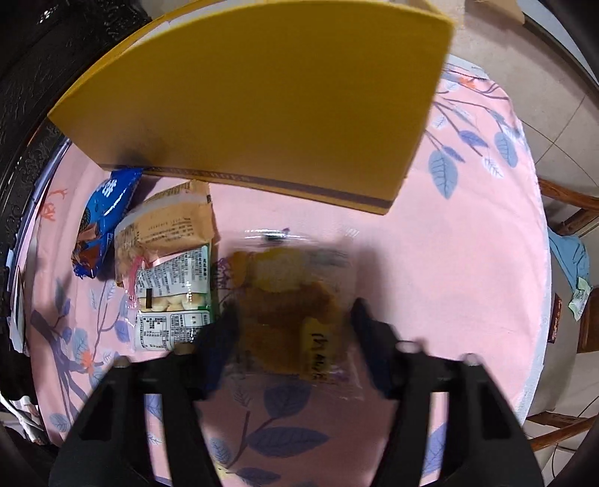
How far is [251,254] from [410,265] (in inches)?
3.71

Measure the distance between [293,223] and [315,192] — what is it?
0.024 m

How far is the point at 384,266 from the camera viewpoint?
0.432 feet

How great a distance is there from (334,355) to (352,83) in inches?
4.48

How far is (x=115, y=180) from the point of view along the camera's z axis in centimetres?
14.5

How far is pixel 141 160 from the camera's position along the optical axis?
0.516 feet

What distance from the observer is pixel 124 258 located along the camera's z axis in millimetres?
131

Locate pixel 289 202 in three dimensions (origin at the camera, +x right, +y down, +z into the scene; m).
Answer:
(-0.005, -0.029, 0.154)

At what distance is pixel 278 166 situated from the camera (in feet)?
0.406

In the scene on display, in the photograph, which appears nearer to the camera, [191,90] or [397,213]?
[191,90]

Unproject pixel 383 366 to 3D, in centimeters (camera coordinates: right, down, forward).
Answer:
(3.1, 4.3, 7.1)

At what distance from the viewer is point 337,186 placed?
127 mm

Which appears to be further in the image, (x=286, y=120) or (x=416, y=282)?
(x=416, y=282)

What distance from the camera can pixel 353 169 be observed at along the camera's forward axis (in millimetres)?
108

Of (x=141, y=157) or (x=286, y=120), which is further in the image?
(x=141, y=157)

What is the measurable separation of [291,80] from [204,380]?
0.107 m

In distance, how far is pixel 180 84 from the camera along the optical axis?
2.87 inches

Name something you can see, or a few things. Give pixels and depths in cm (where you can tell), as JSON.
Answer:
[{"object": "yellow box", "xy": [261, 93], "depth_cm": 7.4}, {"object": "clear orange-snack packet", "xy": [288, 295]}]
